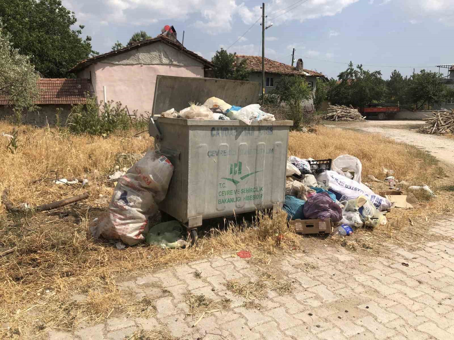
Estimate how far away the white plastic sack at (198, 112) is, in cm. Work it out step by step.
Endpoints: (179, 112), (213, 113)
Physical size ~ 36.2 cm
Size in the image = sqrt((213 - 179)**2 + (113 - 112)**2) = 34 px
Focal length ~ 340 px
Distance = focal length * physical size / size in the image = 340 * 36.2 / 34 = 362.0 cm
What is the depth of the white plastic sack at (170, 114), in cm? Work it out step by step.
Endpoints: (161, 113), (178, 114)
Physical size ~ 19.3 cm
Size in the image = sqrt((178 - 161)**2 + (114 - 113)**2) = 17 px
Distance = focal length * physical size / size in the image = 340 * 19.3 / 17 = 386.0 cm
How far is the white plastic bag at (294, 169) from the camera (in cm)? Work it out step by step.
Endpoints: (288, 160), (288, 177)
Physical size ~ 27.4 cm
Size in the image = 177 - 160 = 17 px
Distance = focal length * physical size / size in the image = 340 * 27.4 / 17 = 548.0 cm
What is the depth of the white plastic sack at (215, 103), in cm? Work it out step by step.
Endpoints: (207, 99), (229, 108)
Physical size ~ 30.8 cm
Size in the image = sqrt((229 - 207)**2 + (108 - 99)**2) = 24 px
Distance = focal length * physical size / size in the image = 340 * 30.8 / 24 = 436.3 cm
